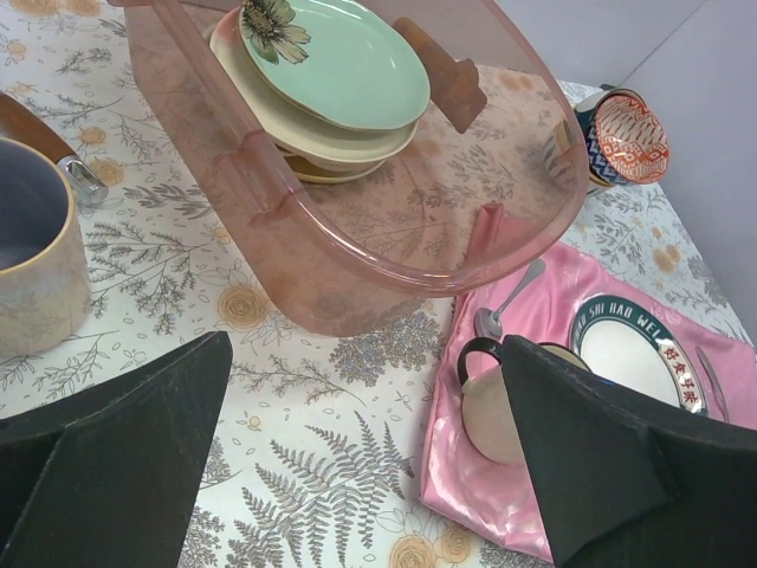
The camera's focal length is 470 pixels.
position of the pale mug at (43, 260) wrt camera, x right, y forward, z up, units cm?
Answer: (-16.2, 22.8, 1.4)
